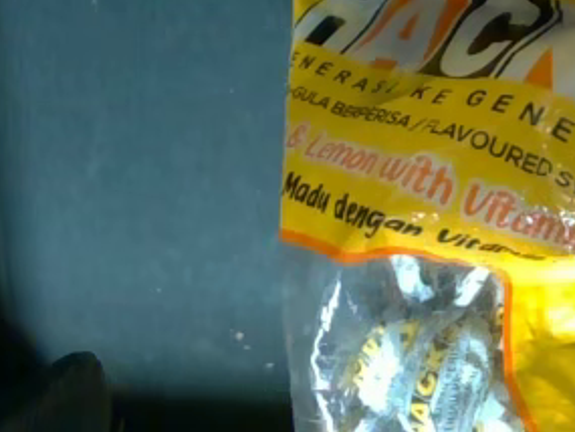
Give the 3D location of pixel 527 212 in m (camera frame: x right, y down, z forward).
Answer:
(0.036, 0.000, 0.095)

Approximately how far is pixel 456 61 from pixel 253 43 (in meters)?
0.068

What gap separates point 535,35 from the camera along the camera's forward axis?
0.324ft

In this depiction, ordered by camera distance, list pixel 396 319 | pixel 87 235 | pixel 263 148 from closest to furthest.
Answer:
pixel 396 319, pixel 263 148, pixel 87 235

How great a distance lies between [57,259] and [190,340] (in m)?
0.042

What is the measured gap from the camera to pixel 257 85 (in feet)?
0.539

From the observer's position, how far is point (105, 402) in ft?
0.342

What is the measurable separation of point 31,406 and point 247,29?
0.102m

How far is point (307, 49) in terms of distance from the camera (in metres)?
0.123

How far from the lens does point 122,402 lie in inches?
8.04

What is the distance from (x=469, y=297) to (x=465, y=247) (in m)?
0.017

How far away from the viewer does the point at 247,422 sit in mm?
195

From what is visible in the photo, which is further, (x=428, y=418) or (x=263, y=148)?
(x=263, y=148)

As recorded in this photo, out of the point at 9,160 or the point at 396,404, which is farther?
the point at 9,160

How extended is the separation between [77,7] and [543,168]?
12.6 centimetres

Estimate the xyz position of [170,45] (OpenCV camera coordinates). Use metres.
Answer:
(-0.028, -0.042, 0.167)

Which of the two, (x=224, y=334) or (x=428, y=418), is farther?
(x=224, y=334)

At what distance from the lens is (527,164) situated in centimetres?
9.5

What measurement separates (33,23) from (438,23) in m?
0.111

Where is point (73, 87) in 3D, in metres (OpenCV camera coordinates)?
(-0.053, -0.033, 0.177)

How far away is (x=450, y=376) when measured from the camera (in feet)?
0.384

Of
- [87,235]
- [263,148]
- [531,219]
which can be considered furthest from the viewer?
[87,235]

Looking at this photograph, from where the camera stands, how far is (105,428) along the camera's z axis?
0.105 metres
